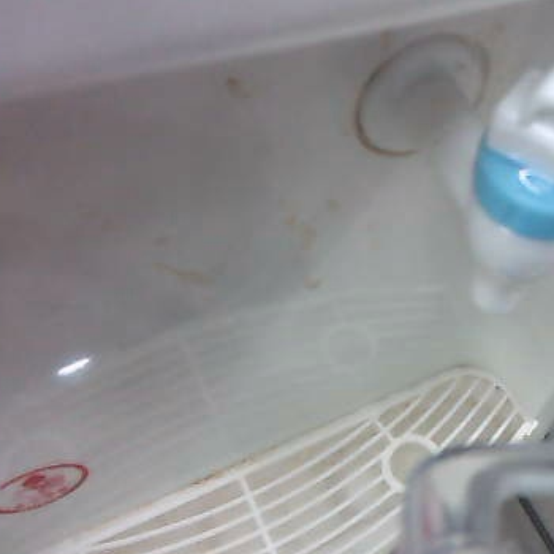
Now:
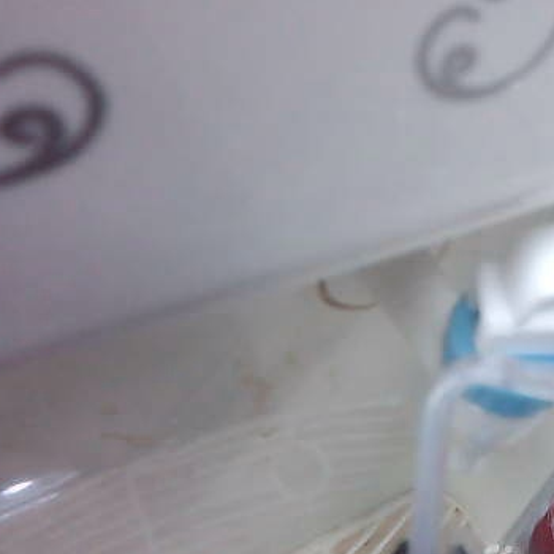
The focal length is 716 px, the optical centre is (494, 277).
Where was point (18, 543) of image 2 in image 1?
[84, 373]
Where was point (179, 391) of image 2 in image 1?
[227, 228]
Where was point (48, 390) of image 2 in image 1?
[103, 211]
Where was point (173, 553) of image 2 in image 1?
[229, 403]
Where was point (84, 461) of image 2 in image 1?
[142, 293]
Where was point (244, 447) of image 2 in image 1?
[291, 298]
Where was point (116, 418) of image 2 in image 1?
[169, 250]
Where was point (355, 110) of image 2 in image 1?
out of view
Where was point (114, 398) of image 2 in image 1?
[166, 227]
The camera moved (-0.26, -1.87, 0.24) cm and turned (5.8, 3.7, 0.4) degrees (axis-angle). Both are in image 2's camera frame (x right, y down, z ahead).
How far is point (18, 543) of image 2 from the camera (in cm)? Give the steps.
Same point in image 1: (84, 373)
Lens distortion: small
Corrected for the turn = (84, 373) rotated by (-5.8, -3.7, -0.4) degrees = (12, 457)
Disparity in y = 457 - 543 = -86 px
Pixels from centre = 457 - 277 = 180 px
Depth = (focal length · move down - pixels from centre · move ahead) / disparity = (716 · (-1.87) - 180 · 0.24) / (-86) = (-1338.92 - 43.2) / (-86) = -1382.12 / (-86) = 16.1 cm
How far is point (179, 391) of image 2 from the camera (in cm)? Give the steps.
Same point in image 1: (227, 228)
Lens distortion: small
Corrected for the turn = (227, 228) rotated by (-5.8, -3.7, -0.4) degrees = (173, 302)
Disparity in y = 302 - 391 = -89 px
Pixels from centre = 302 - 277 = 25 px
Depth = (focal length · move down - pixels from centre · move ahead) / disparity = (716 · (-1.87) - 25 · 0.24) / (-89) = (-1338.92 - 6) / (-89) = -1344.92 / (-89) = 15.1 cm
